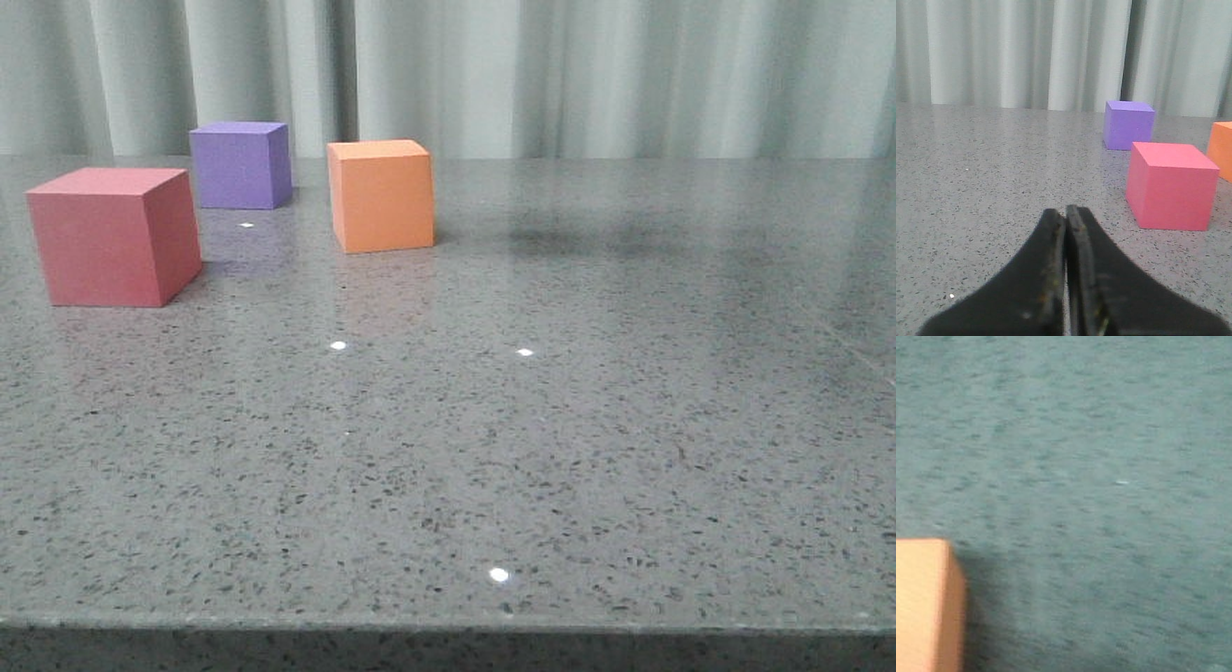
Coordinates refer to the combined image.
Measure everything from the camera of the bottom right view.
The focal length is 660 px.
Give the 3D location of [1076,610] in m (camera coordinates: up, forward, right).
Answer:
(-0.048, 0.296, 0.005)

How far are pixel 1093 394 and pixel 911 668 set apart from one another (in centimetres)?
17.6

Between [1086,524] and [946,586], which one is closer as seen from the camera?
[946,586]

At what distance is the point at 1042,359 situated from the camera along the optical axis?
348 millimetres

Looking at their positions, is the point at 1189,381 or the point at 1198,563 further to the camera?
the point at 1189,381

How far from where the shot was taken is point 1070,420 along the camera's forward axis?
0.335m

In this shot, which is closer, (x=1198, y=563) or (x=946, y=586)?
(x=946, y=586)

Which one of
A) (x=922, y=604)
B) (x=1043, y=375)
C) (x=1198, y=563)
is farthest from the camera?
(x=1043, y=375)

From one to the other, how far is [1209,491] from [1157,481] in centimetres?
2.5

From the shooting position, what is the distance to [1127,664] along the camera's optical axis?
288mm

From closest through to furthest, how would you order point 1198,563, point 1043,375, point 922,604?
1. point 922,604
2. point 1198,563
3. point 1043,375

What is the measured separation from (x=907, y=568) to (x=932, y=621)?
22 millimetres

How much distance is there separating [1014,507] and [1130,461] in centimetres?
6.1

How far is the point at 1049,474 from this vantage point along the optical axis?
1.059 feet

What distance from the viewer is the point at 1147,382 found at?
34.5 centimetres

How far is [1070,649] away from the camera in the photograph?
28.9cm

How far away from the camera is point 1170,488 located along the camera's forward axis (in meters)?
0.322

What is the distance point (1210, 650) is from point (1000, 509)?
0.373ft

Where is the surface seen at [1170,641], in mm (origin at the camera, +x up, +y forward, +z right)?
(-60, 293, 46)

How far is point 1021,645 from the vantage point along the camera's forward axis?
0.289 meters

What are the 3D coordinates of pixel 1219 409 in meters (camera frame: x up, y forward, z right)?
(0.046, 0.340, 0.076)

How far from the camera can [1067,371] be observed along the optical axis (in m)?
0.346

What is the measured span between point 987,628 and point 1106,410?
124 millimetres
